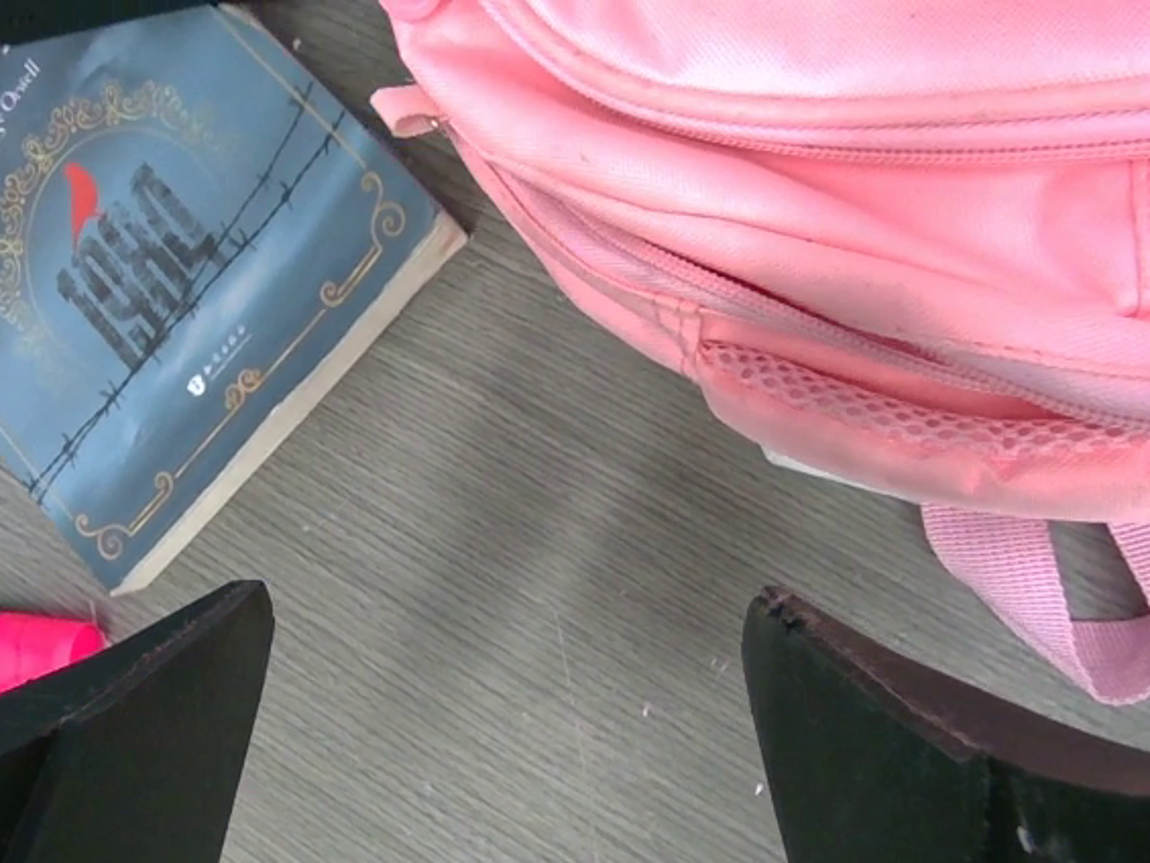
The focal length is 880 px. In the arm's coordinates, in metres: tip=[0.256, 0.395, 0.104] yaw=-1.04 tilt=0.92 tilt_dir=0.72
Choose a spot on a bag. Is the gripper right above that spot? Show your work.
Bag: pixel (927, 224)
Spot straight below the gripper: (584, 574)
Offset right in the picture ≈ 0.072 m
Offset up in the picture ≈ 0.067 m
Picture right, in the arm's axes = (cos(yaw), sin(yaw)) = (cos(-1.04), sin(-1.04)) = (0.506, -0.862)
Picture up, in the arm's axes = (-sin(yaw), cos(yaw)) = (0.862, 0.506)
Move = offset right × picture right + offset up × picture up = 0.072 × (0.506, -0.862) + 0.067 × (0.862, 0.506) = (0.094, -0.028) m
Target = tip + move = (0.256, 0.395) + (0.094, -0.028) = (0.350, 0.367) m
Distance to move = √(0.094² + (-0.028)²) = 0.098 m
Lined up (within 0.02 m)? 0.098 ≥ 0.02, so no
